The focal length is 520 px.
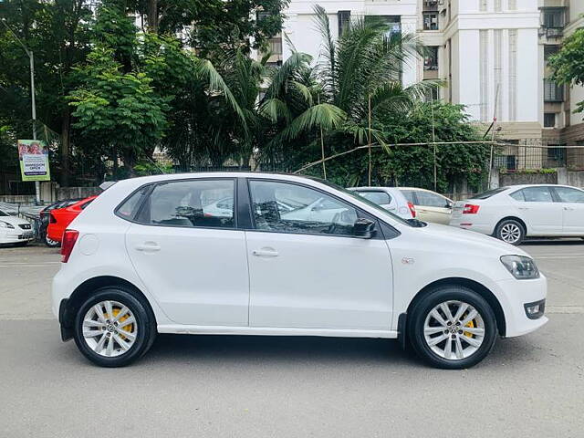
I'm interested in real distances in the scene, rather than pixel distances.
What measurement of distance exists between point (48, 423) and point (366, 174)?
15.6 m

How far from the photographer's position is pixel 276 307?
4.51 metres

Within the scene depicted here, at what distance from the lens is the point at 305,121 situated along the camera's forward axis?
1695 cm

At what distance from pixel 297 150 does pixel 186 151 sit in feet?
13.8

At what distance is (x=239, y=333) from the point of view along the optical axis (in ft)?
15.0

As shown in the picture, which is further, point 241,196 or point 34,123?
point 34,123

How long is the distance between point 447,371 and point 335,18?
31008 millimetres

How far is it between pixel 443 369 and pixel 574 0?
37506 millimetres

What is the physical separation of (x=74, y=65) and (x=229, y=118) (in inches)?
233

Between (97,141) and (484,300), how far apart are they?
16.1m

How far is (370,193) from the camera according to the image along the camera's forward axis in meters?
12.2

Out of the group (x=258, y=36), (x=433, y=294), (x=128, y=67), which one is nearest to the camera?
(x=433, y=294)

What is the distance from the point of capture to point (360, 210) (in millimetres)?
4613

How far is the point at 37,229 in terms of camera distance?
16.7 m

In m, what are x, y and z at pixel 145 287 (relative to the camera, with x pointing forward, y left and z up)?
(4.62, 1.30, -0.61)

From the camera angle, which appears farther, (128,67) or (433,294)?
(128,67)

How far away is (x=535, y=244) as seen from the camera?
45.3 feet

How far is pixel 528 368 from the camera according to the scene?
4.58 meters

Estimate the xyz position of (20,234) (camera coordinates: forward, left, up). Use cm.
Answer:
(1588, 830, -49)

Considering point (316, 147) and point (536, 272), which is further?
point (316, 147)

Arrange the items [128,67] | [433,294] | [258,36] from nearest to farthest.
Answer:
[433,294] < [128,67] < [258,36]

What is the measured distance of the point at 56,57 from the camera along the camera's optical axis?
1884cm

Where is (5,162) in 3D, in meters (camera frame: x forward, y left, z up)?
(22.88, 12.59, 2.47)
